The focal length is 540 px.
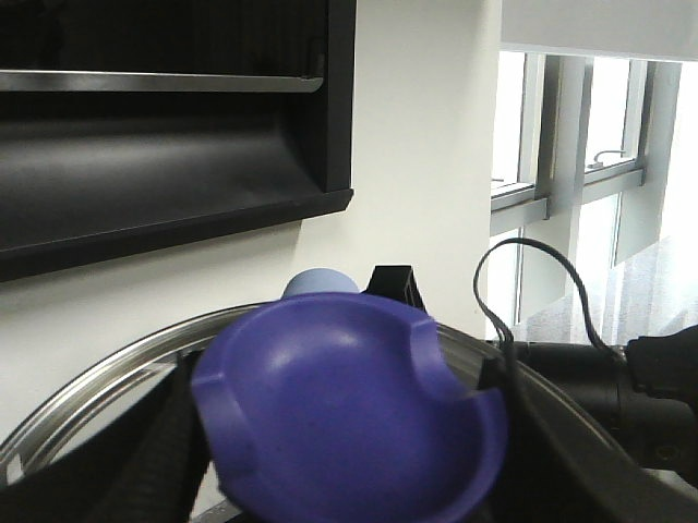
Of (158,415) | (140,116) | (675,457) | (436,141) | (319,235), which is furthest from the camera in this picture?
(436,141)

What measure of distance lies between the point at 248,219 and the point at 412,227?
316 mm

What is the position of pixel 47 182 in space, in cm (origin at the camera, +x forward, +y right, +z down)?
(37.4, -20.8, -3.9)

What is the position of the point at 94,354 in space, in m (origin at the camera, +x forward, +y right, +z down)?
(0.459, -0.216, 0.098)

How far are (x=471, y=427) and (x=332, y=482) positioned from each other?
0.03m

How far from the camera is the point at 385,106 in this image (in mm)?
642

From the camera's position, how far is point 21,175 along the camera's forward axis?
0.36m

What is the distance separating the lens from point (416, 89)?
2.208 ft

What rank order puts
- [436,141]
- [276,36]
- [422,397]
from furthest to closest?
[436,141]
[276,36]
[422,397]

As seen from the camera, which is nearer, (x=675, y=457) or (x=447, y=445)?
(x=447, y=445)

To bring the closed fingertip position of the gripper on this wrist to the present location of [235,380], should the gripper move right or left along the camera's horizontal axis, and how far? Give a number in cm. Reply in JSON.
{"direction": "left", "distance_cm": 2.3}

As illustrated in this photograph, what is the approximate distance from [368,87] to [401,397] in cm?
54.2

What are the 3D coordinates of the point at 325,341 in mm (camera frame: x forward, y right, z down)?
(127, -6, 24)

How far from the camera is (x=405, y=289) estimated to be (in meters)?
0.26

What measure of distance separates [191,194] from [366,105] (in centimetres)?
26.6

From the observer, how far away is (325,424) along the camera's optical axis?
0.11 metres

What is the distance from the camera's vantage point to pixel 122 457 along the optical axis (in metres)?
0.08

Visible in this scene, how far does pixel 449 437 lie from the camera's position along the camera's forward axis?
0.353 feet

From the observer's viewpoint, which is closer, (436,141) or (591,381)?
(591,381)

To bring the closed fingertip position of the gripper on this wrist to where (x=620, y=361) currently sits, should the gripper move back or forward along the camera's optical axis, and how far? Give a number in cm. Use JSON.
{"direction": "forward", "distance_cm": 18.2}

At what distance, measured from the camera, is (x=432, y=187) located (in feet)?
2.42

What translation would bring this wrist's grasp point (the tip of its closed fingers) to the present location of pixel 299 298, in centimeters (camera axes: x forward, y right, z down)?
(1.4, -1.2, -1.9)

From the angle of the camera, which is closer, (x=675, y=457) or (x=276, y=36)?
(x=675, y=457)

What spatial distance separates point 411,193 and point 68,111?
430mm

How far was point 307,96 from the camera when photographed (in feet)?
1.62

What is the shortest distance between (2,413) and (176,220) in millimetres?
200

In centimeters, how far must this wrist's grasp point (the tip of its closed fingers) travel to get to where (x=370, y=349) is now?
1.3
